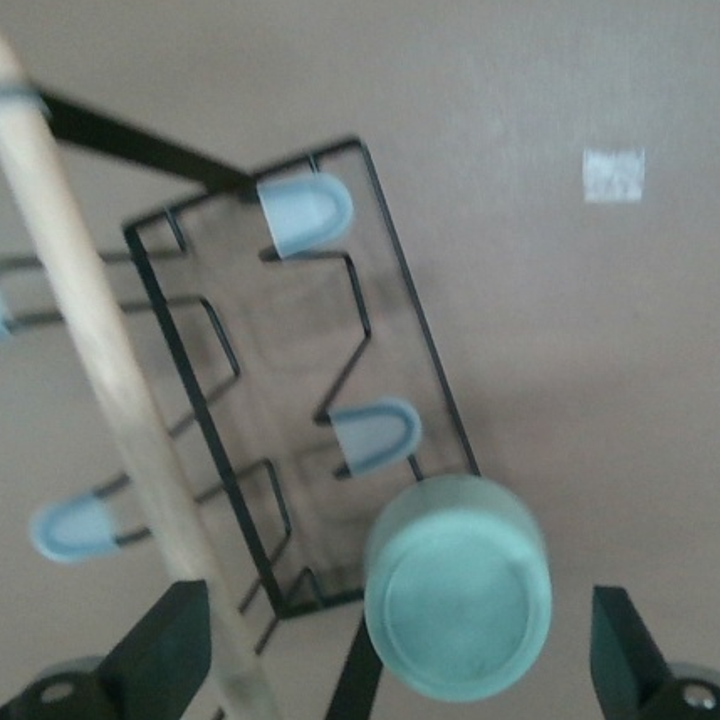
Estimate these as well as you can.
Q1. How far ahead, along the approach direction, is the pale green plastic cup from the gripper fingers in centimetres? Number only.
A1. 4

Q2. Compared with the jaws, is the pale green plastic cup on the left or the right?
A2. right

